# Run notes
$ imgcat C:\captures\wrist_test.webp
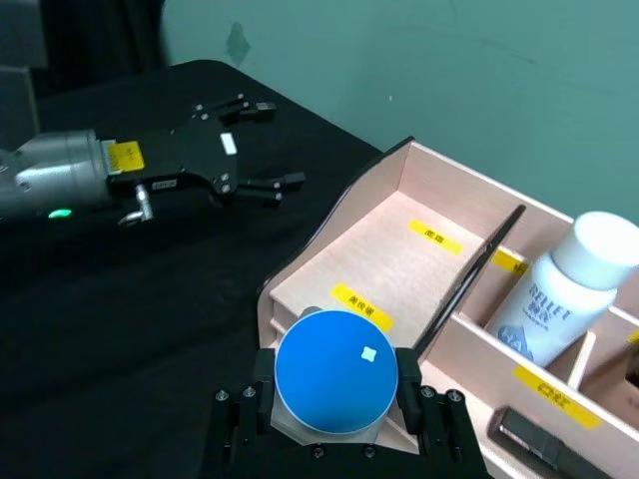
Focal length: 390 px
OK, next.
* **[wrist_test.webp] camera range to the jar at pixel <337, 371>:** 15.1 centimetres
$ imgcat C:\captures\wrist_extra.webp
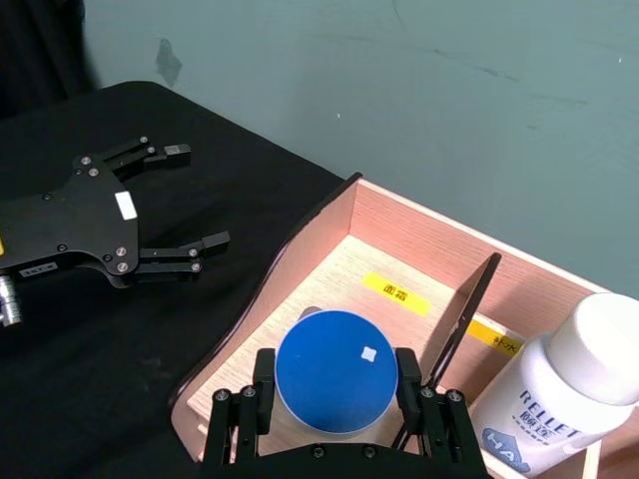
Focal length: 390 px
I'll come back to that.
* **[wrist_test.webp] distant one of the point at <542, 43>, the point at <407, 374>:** the point at <542, 43>
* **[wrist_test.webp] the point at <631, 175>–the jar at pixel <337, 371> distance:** 39.7 centimetres
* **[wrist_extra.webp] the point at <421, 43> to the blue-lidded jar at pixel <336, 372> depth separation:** 21.7 centimetres
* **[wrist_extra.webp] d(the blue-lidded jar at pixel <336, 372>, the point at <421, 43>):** 33.4 centimetres
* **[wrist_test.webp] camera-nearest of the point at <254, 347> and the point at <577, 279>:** the point at <577, 279>
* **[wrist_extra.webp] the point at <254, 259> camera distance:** 40.6 centimetres
